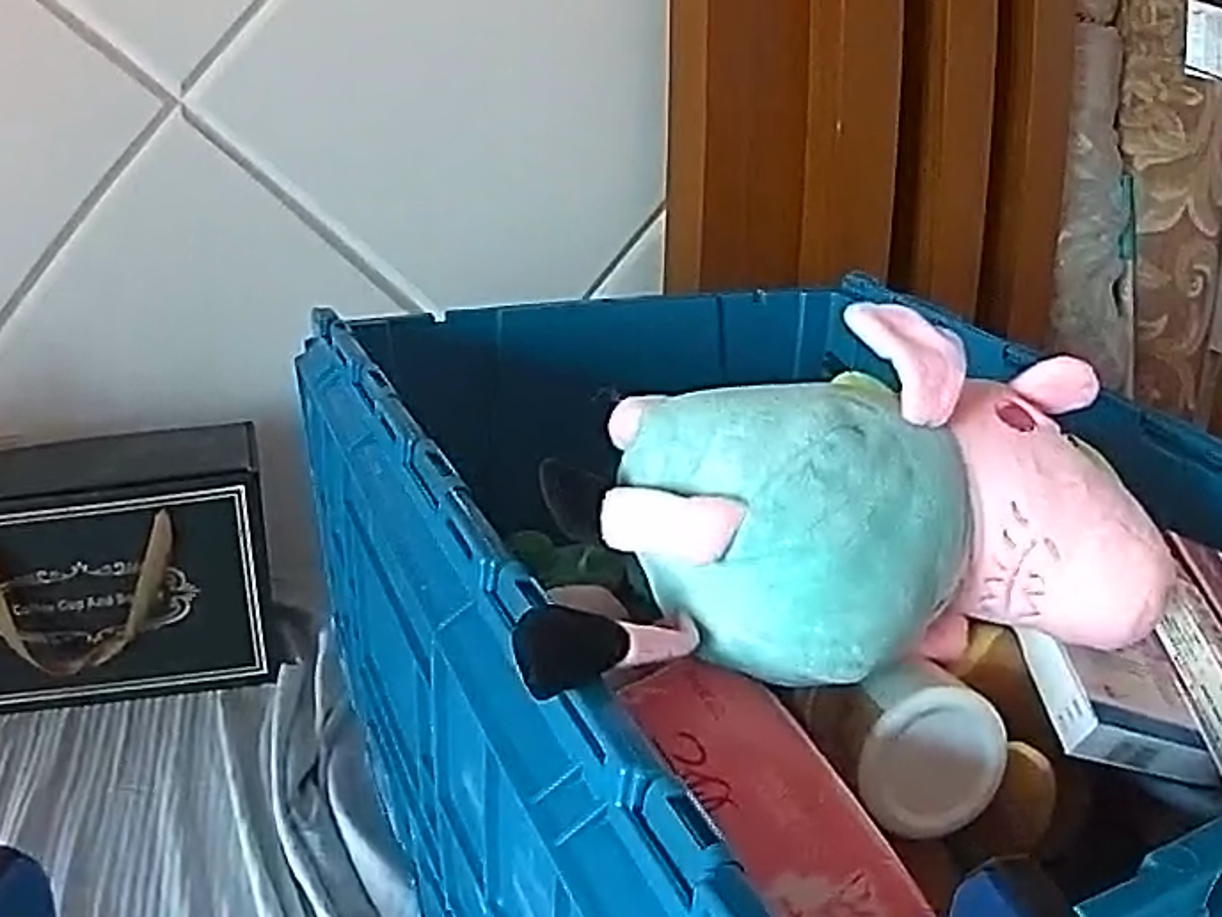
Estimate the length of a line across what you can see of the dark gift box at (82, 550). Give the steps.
True span ~ 19.7 cm
Endpoints: (69, 442), (100, 701)
Span in pixels = sqrt((100 - 69)**2 + (701 - 442)**2) = 261 px
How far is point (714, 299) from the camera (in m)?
0.73
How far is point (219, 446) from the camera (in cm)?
79.3
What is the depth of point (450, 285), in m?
0.95
